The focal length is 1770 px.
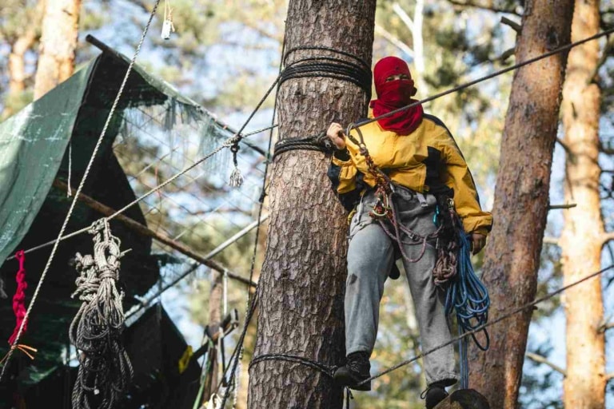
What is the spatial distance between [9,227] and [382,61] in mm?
3396

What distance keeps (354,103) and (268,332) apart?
4.07ft

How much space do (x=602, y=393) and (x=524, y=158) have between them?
144 inches

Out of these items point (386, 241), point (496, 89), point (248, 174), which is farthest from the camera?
point (496, 89)

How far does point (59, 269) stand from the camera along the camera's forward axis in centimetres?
1256

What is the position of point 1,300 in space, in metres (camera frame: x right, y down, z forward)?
(-2.07, 0.65, 12.02)

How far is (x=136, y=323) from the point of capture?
13.4 m

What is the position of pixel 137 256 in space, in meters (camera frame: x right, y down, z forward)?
(-1.25, 0.39, 13.06)

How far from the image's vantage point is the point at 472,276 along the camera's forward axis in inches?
282

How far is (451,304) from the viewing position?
7230mm

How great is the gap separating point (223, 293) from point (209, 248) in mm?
12729

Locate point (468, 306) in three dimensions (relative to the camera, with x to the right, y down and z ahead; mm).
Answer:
(655, 412, 7152)

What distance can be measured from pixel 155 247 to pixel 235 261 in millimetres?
17279

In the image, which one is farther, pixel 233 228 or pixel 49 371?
pixel 233 228

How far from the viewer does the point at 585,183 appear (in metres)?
18.3

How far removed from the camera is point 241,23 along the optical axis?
34.2 metres

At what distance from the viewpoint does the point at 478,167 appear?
30.1m

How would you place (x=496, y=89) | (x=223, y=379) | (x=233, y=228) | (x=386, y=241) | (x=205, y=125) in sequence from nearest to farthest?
(x=386, y=241)
(x=223, y=379)
(x=205, y=125)
(x=233, y=228)
(x=496, y=89)

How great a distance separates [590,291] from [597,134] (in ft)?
8.11

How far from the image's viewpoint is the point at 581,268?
683 inches

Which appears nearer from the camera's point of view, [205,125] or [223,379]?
[223,379]

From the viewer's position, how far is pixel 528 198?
12906 mm

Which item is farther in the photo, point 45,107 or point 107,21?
point 107,21
